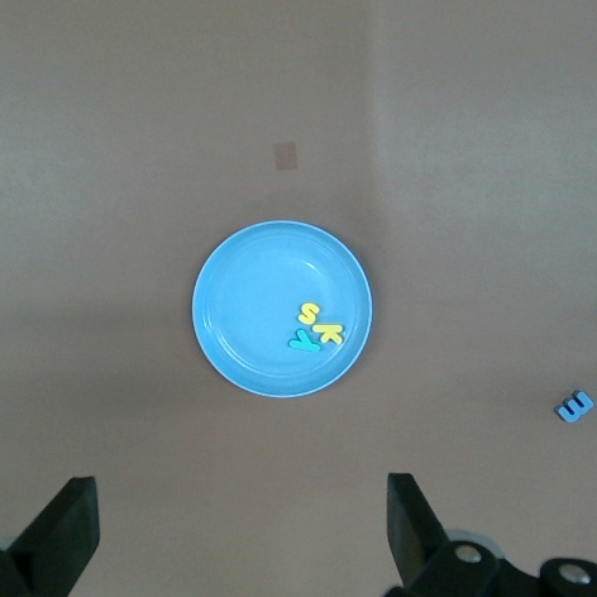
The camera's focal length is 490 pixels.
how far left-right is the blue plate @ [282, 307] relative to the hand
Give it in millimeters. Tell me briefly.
Something like 17 millimetres to the right.

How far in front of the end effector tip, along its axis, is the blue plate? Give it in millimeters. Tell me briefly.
395 millimetres ahead.

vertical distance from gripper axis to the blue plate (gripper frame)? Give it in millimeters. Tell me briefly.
Estimate: 17 millimetres up.

